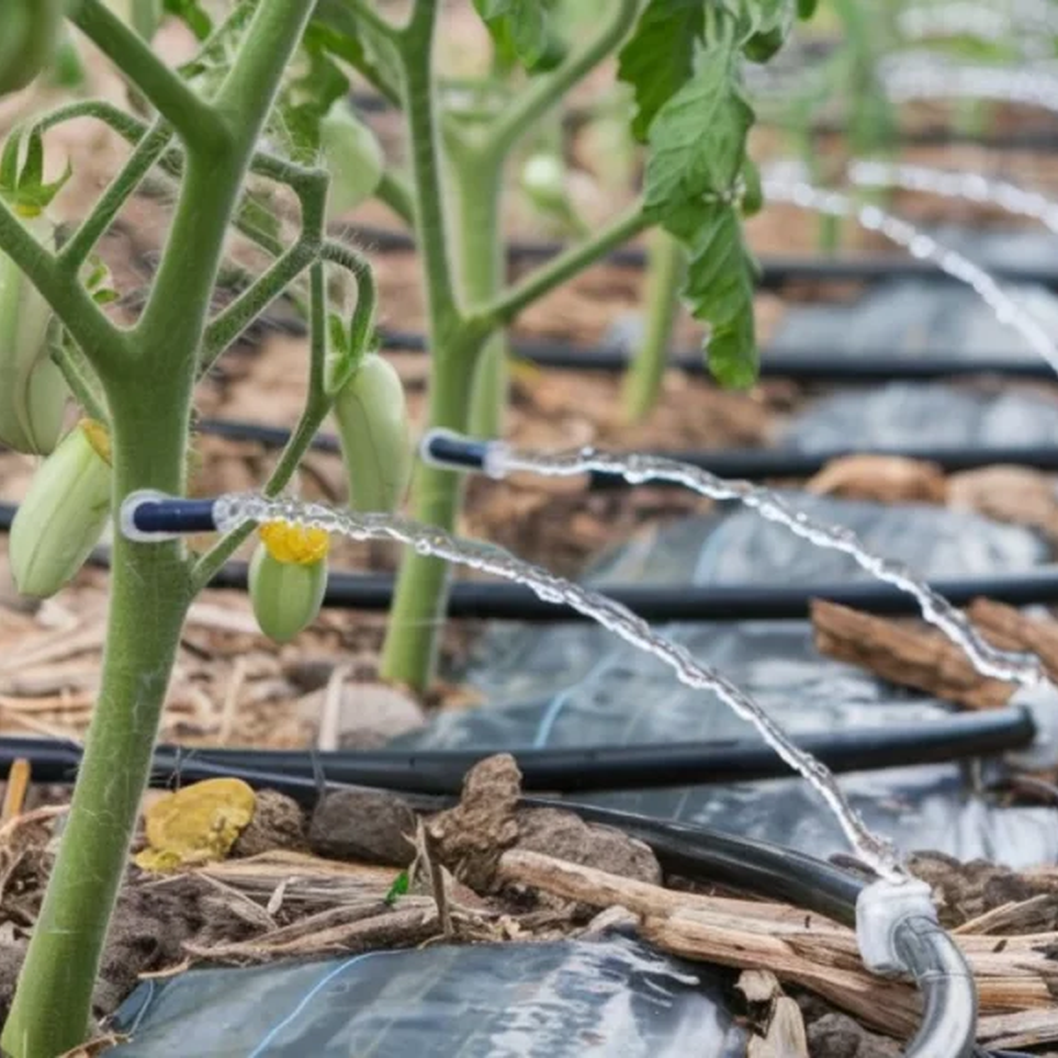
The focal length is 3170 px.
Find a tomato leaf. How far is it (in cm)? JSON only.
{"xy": [709, 195], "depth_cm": 109.5}
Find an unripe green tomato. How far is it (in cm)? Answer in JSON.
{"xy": [2, 349], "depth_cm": 91.1}
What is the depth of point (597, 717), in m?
1.281
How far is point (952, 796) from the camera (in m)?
1.225
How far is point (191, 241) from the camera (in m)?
0.853
